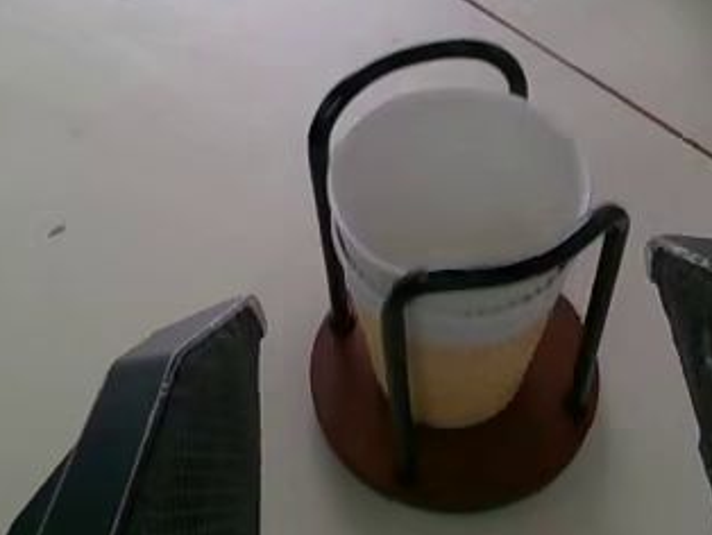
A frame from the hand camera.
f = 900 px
The distance between the lens and point 475,26 is 447 mm.
Taking point 89,191 as the reference, point 98,26 is farther away by 65 mm.
Out of point 706,245 and point 69,121, the one further from the camera is point 69,121.
The estimated depth of point 132,404 from the camera is 75 mm.
